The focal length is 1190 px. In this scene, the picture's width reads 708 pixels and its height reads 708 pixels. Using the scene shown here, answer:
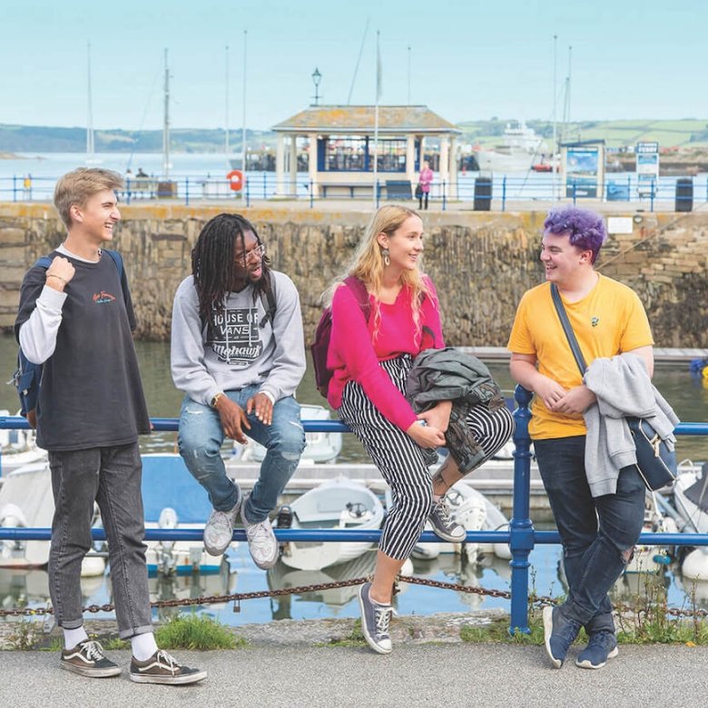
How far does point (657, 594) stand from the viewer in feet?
16.5

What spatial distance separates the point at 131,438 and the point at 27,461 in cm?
1589

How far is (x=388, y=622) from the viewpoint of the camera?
473cm

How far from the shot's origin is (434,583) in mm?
5352

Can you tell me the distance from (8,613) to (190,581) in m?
10.9

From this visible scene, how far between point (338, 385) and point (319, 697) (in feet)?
4.01

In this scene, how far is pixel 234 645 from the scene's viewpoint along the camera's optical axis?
4.80 metres

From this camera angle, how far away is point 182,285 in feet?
15.4

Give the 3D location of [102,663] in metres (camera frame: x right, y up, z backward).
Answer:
(-0.94, -1.15, -4.42)

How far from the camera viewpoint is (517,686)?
4.32 meters

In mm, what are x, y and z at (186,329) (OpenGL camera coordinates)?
(-665, 95, -4715)

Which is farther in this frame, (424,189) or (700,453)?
(424,189)

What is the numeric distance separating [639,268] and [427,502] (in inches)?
1089

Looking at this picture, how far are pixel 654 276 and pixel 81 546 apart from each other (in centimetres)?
2817

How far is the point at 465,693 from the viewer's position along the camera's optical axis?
4.24 metres

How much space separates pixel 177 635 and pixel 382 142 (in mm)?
33719

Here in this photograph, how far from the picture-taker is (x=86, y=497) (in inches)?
172

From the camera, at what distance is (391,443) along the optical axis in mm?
4551

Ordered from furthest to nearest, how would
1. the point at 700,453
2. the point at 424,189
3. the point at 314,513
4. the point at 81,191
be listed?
the point at 424,189, the point at 700,453, the point at 314,513, the point at 81,191

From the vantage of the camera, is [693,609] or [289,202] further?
[289,202]

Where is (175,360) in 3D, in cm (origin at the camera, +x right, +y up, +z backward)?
(-71, -3, -471)

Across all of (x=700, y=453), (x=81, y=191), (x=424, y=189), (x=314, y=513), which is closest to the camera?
(x=81, y=191)

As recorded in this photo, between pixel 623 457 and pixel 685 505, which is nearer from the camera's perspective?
pixel 623 457
